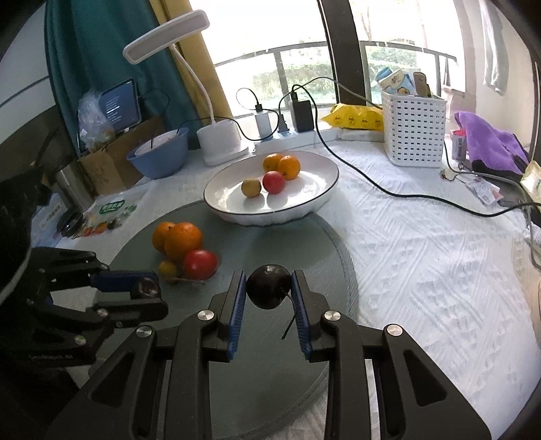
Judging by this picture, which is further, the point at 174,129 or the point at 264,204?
the point at 174,129

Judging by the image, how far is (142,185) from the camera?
435 mm

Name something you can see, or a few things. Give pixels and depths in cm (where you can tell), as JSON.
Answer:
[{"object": "smooth glass turntable", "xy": [325, 250]}, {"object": "textured white cloth", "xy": [423, 257], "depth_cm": 15.3}]

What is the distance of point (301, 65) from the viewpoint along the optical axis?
57.52 inches

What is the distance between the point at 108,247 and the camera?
0.277m

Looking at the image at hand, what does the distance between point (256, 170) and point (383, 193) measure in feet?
0.647

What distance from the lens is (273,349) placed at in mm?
130

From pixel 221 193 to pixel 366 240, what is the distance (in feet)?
0.652

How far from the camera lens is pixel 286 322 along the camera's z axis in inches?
5.74

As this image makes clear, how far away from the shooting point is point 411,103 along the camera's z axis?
0.676 feet

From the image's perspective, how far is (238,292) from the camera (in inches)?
3.83

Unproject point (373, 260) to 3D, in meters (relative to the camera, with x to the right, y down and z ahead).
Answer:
(0.096, 0.035, 0.170)

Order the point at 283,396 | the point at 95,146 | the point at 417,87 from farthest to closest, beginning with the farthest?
the point at 95,146, the point at 417,87, the point at 283,396

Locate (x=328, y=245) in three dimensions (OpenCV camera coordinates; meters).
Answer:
(0.058, 0.023, 0.194)

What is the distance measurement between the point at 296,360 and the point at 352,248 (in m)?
0.115

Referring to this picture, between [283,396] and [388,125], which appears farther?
[388,125]

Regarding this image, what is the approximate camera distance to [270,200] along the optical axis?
0.871 feet

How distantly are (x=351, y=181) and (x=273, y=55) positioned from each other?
72.48 inches
